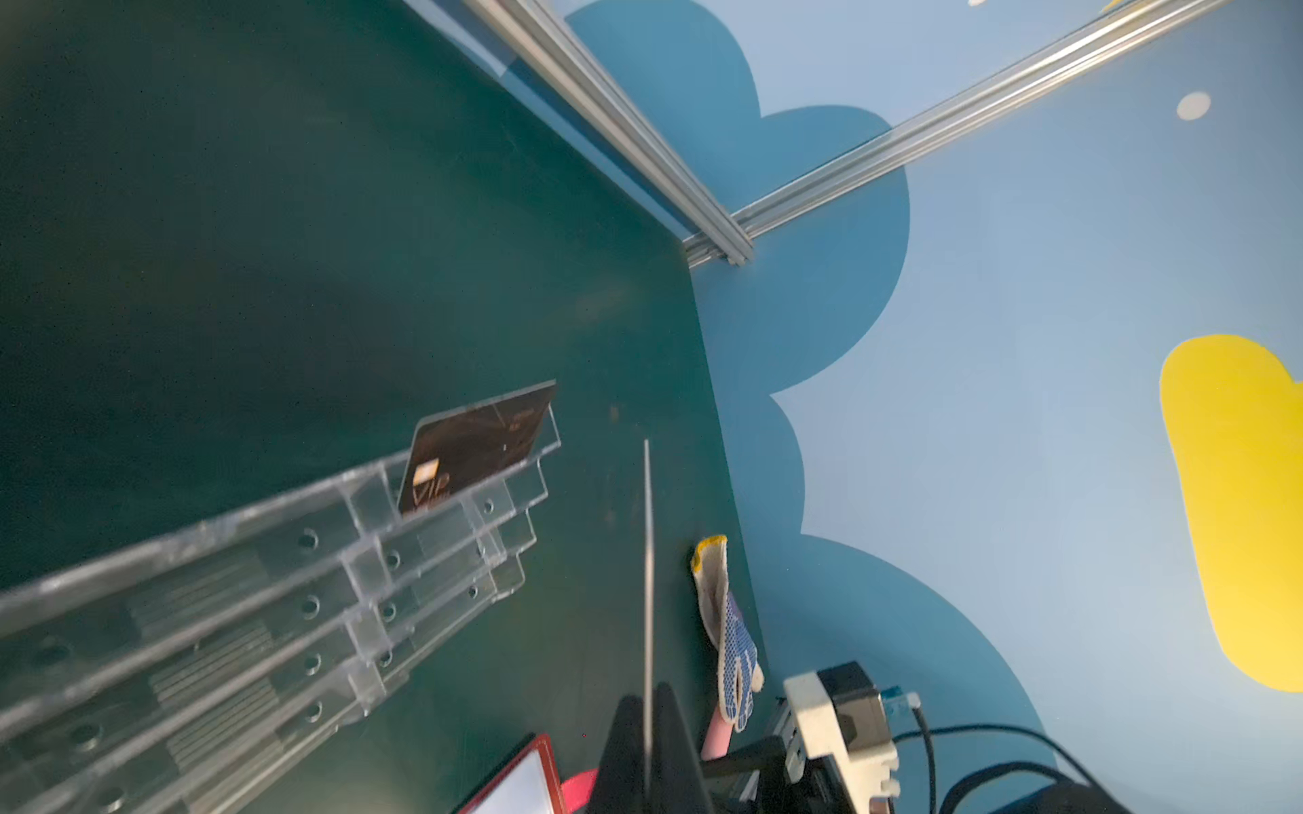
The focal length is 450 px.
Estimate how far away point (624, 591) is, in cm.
41.9
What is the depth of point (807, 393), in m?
0.67
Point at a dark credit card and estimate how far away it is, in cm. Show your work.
Location: (468, 442)
Opposite edges: (404, 474), (551, 400)
Size in the image = √((551 − 404)² + (474 − 400)²) = 165 px
Physical size ≈ 7.7 cm
Depth = focal length × physical size ÷ size in the image = 450 × 7.7 ÷ 165 = 21.0 cm
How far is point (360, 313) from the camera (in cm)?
26.2
